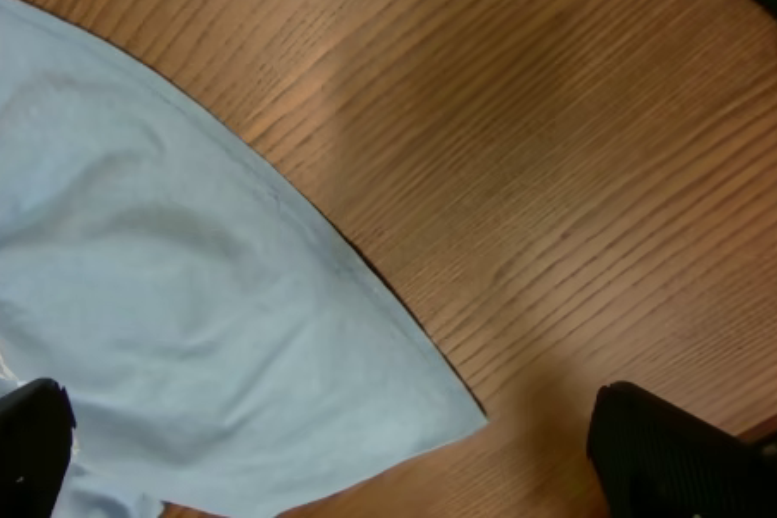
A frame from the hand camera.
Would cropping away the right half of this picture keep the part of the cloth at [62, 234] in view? yes
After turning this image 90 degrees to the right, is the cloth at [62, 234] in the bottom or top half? top
